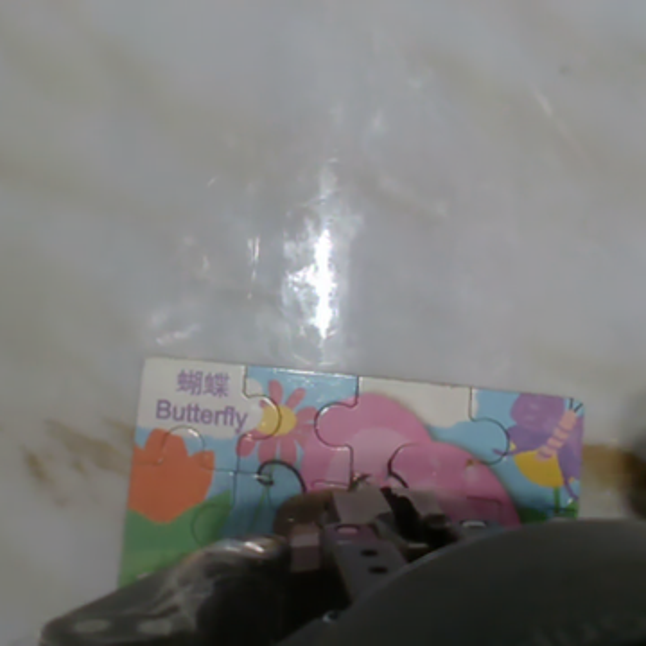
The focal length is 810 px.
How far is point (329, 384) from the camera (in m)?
0.224
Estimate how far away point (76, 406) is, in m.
0.229
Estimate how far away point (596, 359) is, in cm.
22.2
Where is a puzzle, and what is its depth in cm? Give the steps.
Pixel: (255, 433)
Opposite edges: (131, 469), (579, 501)
Span in the image = sqrt((579 - 131)**2 + (501 - 469)**2) = 449 px
True span ~ 12.1 cm
Distance = focal length * true span / span in the image = 810 * 12.1 / 449 = 21.8 cm
